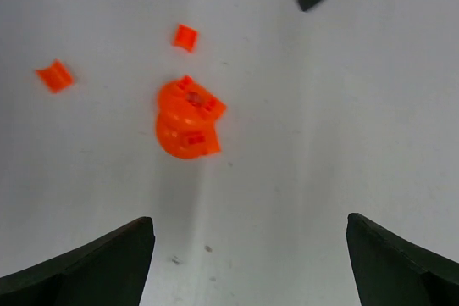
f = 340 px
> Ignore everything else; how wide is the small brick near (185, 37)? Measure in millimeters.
17 millimeters.
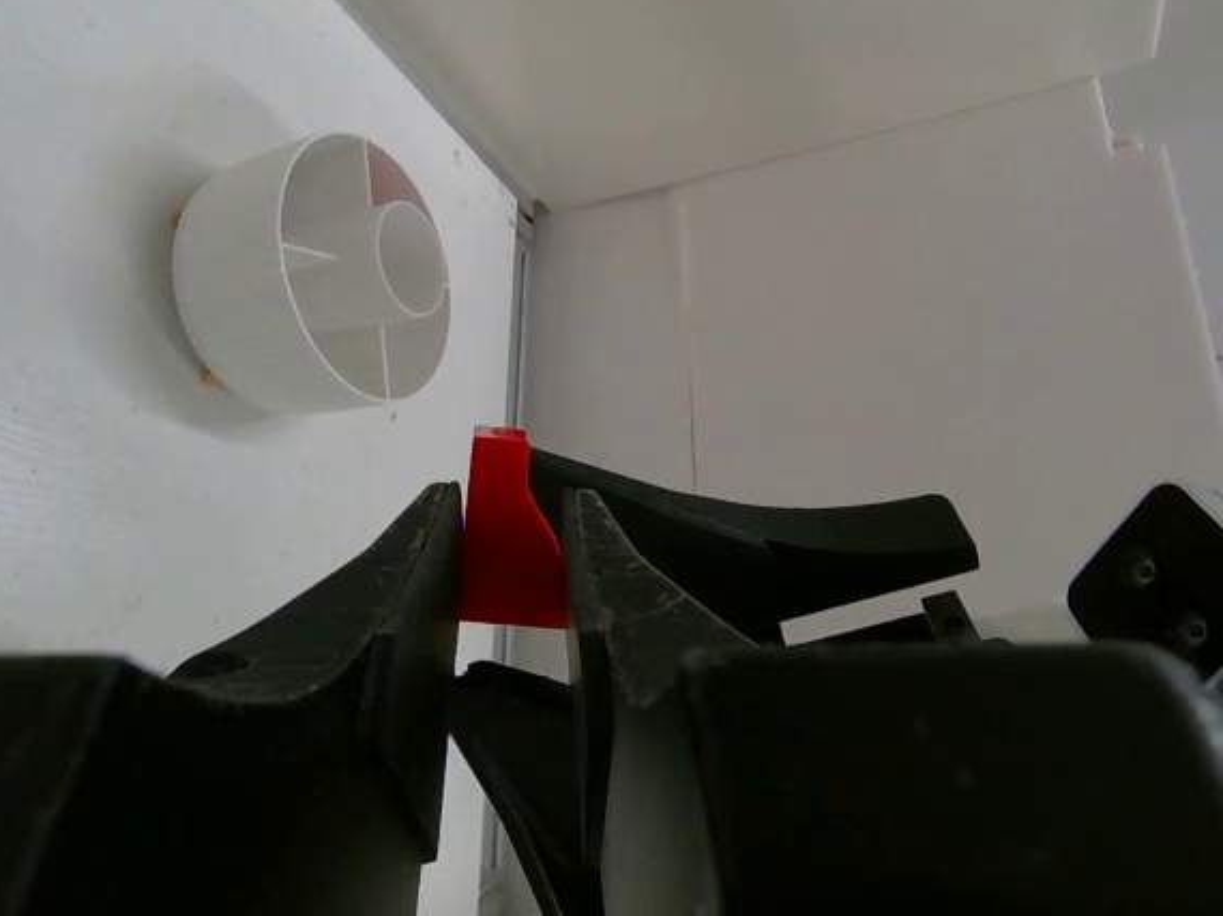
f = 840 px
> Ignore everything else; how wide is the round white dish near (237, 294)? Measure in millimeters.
143 millimeters.
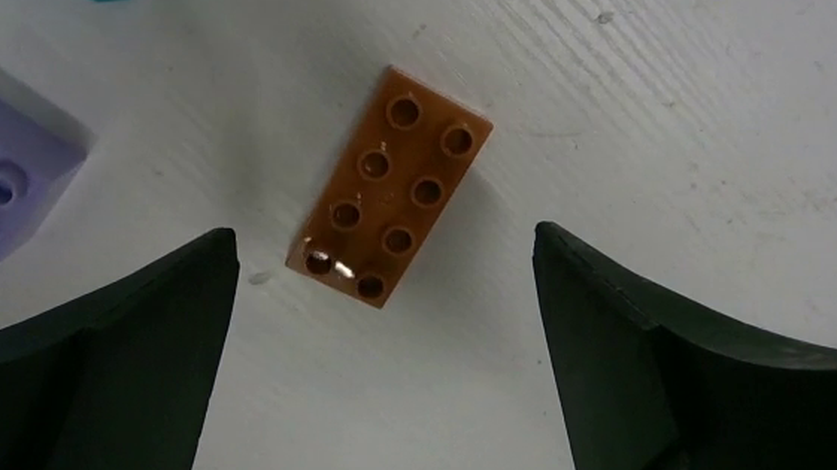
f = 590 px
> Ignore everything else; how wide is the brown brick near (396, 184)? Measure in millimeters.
31 millimeters.
